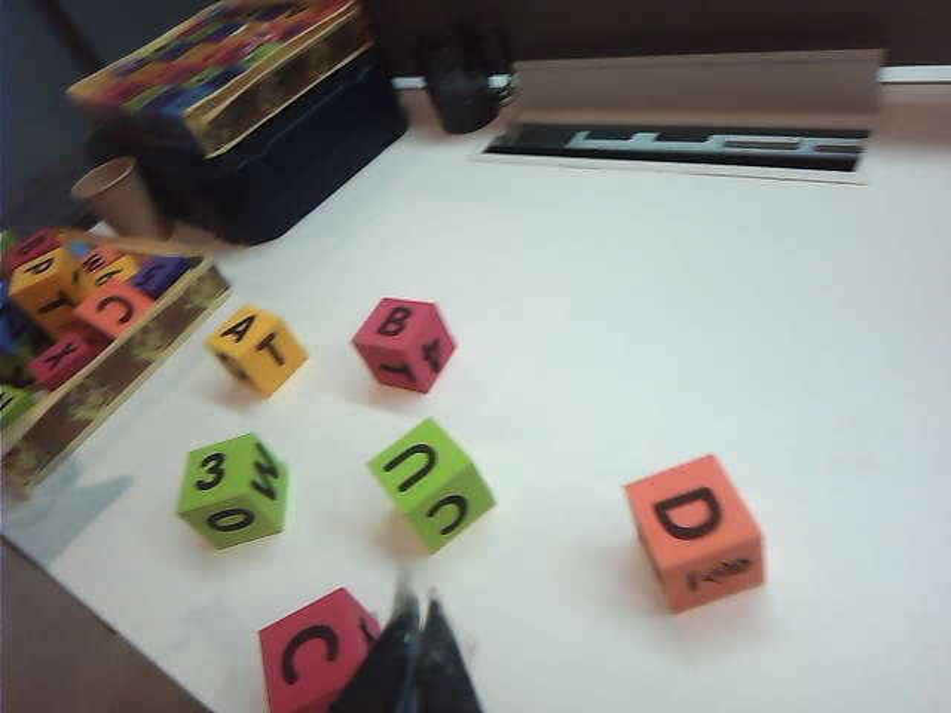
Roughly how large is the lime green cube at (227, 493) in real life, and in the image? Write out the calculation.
Actual size ≈ 7.3 cm
Endpoints: (178, 508), (285, 476)
Size in the image = √((285 − 178)² + (508 − 476)²) = 112 px
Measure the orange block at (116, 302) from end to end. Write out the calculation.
Actual size ≈ 5.2 cm
Endpoints: (98, 330), (127, 286)
Size in the image = √((127 − 98)² + (330 − 286)²) = 53 px
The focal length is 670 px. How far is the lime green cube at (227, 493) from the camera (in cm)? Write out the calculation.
Distance from the camera = focal length × actual size / size in the image = 670 × 7.3 / 112 = 43.7 cm
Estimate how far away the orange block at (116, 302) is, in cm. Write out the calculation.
Distance from the camera = focal length × actual size / size in the image = 670 × 5.2 / 53 = 65.7 cm
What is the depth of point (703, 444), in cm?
41.9
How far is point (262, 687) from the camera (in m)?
0.395
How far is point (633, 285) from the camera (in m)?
0.536
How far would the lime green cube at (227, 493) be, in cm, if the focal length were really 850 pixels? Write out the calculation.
Distance from the camera = focal length × actual size / size in the image = 850 × 7.3 / 112 = 55.4 cm
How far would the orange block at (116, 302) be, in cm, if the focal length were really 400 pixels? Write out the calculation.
Distance from the camera = focal length × actual size / size in the image = 400 × 5.2 / 53 = 39.2 cm
